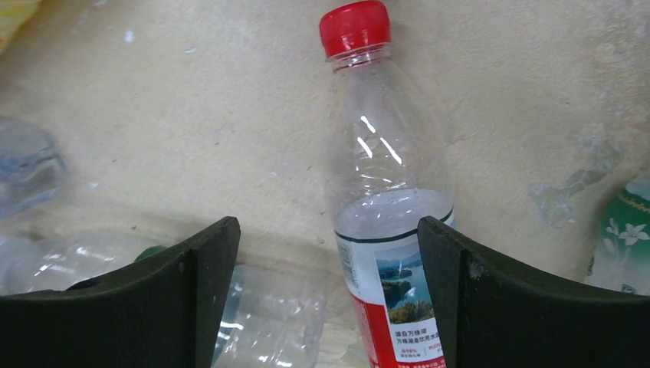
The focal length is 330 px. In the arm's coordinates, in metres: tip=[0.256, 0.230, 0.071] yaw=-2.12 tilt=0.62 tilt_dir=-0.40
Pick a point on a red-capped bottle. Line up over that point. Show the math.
Red-capped bottle: pixel (387, 192)
Spot straight below the gripper: (332, 210)
Offset right in the image: about 0.026 m
Offset up in the image: about 0.013 m
Image right, in the arm's axes = (cos(yaw), sin(yaw)) = (cos(-2.12), sin(-2.12)) = (-0.522, -0.853)
Image up, in the arm's axes = (-sin(yaw), cos(yaw)) = (0.853, -0.522)
Move = offset right * image right + offset up * image up = 0.026 * (-0.522, -0.853) + 0.013 * (0.853, -0.522) = (-0.002, -0.029) m
Target = tip + move = (0.256, 0.230) + (-0.002, -0.029) = (0.254, 0.201) m
Length of the move = sqrt((-0.002)^2 + (-0.029)^2) = 0.029 m
Already lined up (within 0.02 m)? 0.029 >= 0.02, so no
